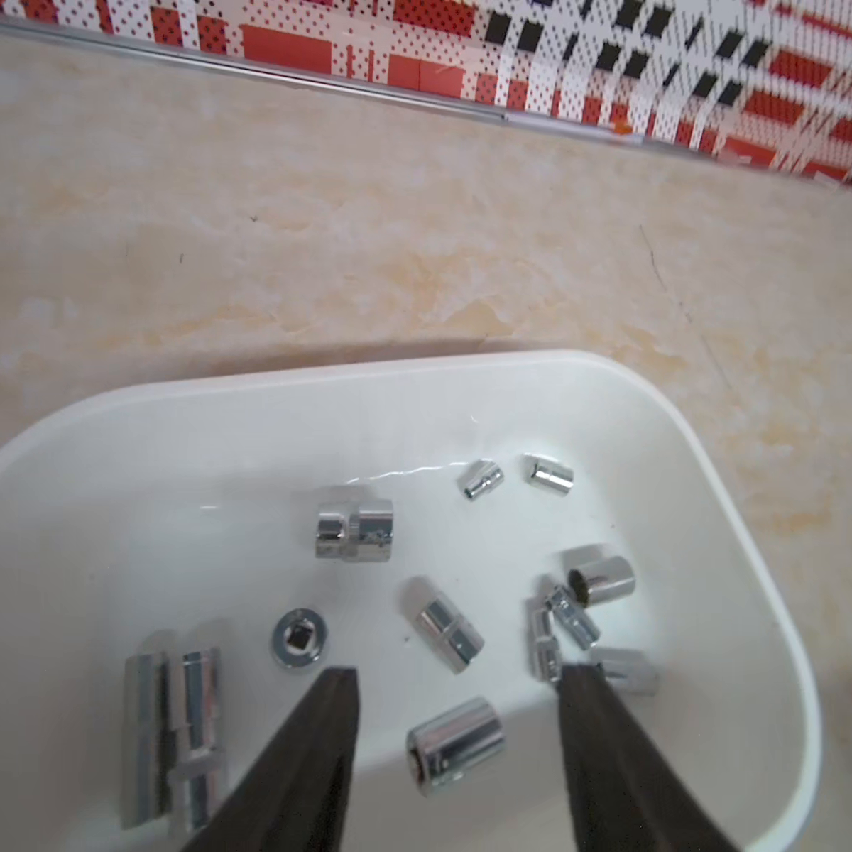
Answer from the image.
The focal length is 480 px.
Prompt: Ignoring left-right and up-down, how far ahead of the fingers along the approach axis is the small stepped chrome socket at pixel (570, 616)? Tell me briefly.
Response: Roughly 8.8 cm.

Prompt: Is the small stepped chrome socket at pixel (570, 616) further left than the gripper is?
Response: No.

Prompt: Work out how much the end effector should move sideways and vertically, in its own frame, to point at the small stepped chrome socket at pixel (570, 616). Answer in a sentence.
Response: It's 5.0 cm right and 7.9 cm down.

